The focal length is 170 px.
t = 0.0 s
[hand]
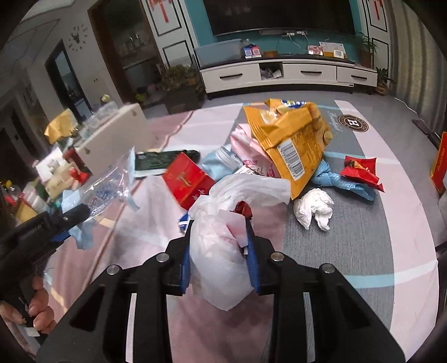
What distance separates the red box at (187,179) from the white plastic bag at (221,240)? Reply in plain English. Around 160 millimeters, point to point.
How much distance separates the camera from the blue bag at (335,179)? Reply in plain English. 194 millimeters or so.
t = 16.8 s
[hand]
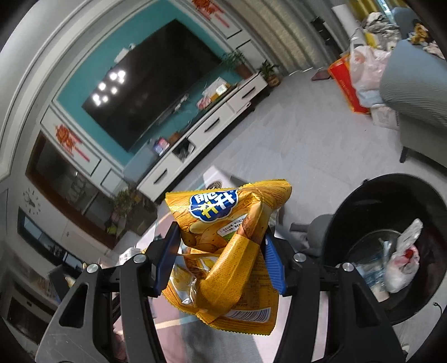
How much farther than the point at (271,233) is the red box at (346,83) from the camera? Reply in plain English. Depth difference is 585 millimeters.
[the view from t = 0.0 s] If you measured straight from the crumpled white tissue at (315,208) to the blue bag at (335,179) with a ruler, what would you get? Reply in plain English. Around 63 millimeters, point to point.
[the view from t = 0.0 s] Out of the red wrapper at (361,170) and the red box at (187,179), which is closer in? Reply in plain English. The red wrapper sits closer.
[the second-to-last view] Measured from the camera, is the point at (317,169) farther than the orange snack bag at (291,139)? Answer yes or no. yes
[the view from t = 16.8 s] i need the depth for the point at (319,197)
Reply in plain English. Close to 704 millimeters.
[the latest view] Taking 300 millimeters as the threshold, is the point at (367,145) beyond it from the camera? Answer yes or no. yes
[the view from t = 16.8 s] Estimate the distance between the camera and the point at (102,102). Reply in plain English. Looks like 1610 millimeters.
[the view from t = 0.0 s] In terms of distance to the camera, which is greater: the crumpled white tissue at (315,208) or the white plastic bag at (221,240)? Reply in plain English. Probably the crumpled white tissue.
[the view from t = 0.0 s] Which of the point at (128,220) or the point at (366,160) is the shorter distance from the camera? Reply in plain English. The point at (366,160) is closer to the camera.
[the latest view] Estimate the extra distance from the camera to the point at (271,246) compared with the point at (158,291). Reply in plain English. About 28 millimeters further away.
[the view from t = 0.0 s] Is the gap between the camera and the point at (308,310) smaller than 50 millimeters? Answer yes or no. no
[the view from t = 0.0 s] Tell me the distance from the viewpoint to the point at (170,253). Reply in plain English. Looks like 84 millimeters.
